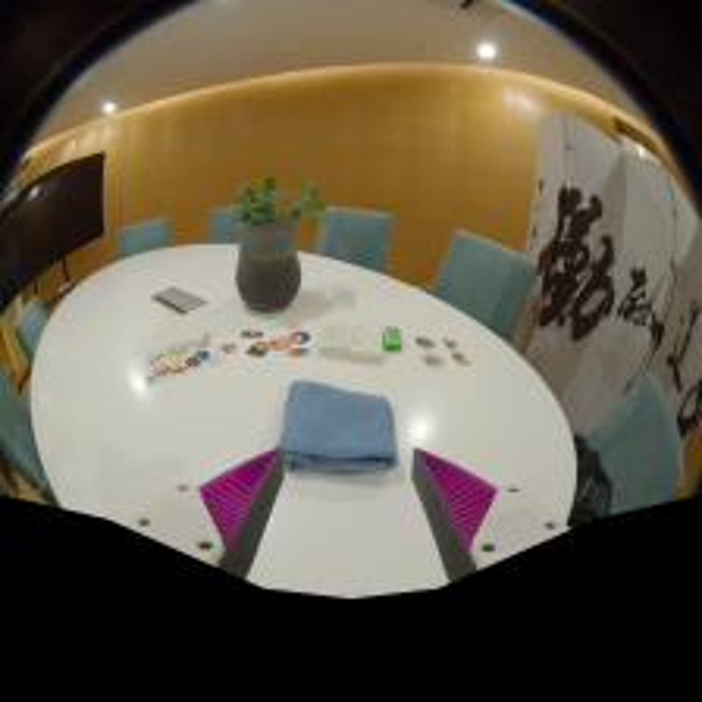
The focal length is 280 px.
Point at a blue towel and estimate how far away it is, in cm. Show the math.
Pixel: (324, 427)
Opposite edges: (283, 427), (393, 427)
Size in pixels = 393 - 283 = 110 px
Physical size ~ 17.6 cm
Distance from the camera = focal length * physical size / size in pixels = 280 * 17.6 / 110 = 44.8 cm
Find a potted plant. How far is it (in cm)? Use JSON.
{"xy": [267, 264], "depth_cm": 70.9}
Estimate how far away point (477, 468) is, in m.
0.413
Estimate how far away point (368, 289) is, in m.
1.015
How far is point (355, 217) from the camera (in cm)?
156.8
